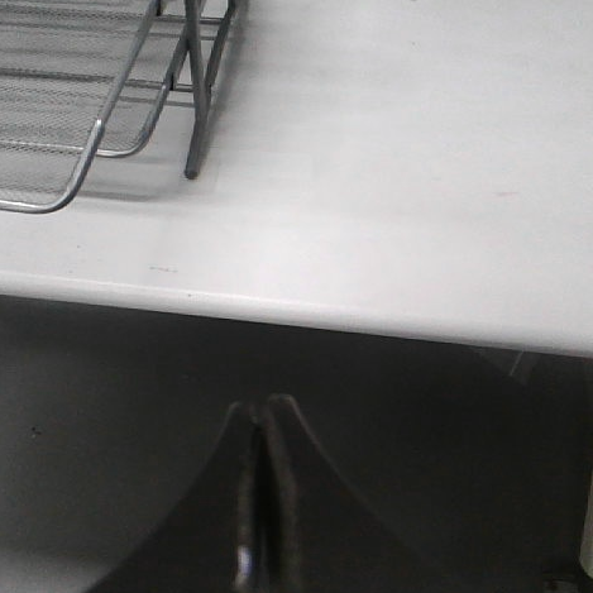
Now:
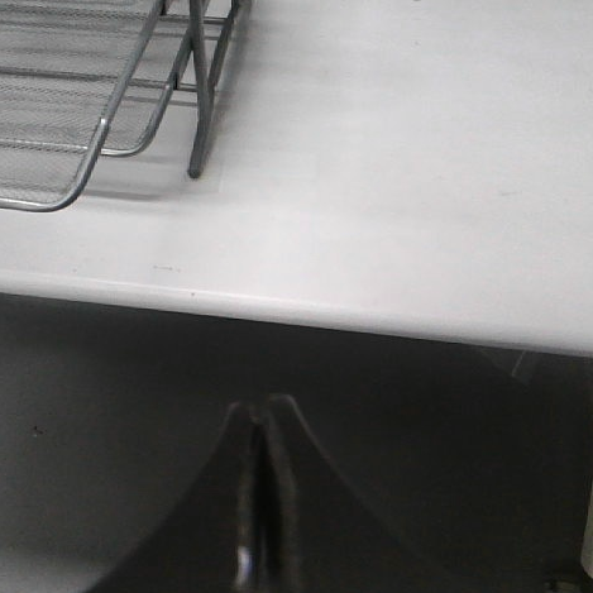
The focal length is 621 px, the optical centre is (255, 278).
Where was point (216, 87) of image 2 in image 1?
[213, 88]
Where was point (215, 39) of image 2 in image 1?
[211, 39]
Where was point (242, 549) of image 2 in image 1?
on the gripper
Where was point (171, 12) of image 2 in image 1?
[167, 12]
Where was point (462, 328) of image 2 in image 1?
[460, 328]
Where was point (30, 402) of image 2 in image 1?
[29, 403]
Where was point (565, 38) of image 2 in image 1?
[563, 37]
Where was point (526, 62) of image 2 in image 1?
[523, 61]
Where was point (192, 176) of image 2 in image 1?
[189, 177]
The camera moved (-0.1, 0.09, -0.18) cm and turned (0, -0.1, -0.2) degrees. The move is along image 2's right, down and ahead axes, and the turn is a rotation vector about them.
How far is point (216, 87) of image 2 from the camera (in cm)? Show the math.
Same point in image 1: (213, 88)
Lens distortion: small
Without the rotation = (213, 88) rotated by (0, 0.1, 0.2) degrees = (215, 88)
Shift in x = 215 - 216 = -1 px, too small to triangulate
Depth by eye ≈ 56.4 cm
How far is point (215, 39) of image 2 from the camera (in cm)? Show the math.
Same point in image 1: (211, 39)
Lens distortion: small
Without the rotation = (211, 39) rotated by (0, 0.1, 0.2) degrees = (213, 39)
Shift in x = 213 - 215 = -2 px, too small to triangulate
Depth by eye ≈ 58.1 cm
